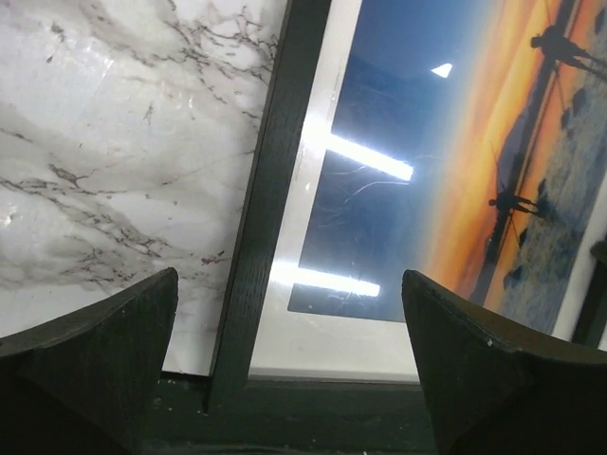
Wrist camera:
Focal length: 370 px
Say the depth of pixel (225, 68). Report lengths in centimeters.
20.5
Quick check: how far is pixel (48, 313) from pixel (484, 119) in centimeters?
30.3
How much distance separates the camera from pixel (71, 293) in centimeters?
20.3
Farther one, pixel (48, 313) or pixel (75, 403)?
pixel (48, 313)
What is the range offset of pixel (549, 264) behind pixel (484, 119) in centimeters?
5.3
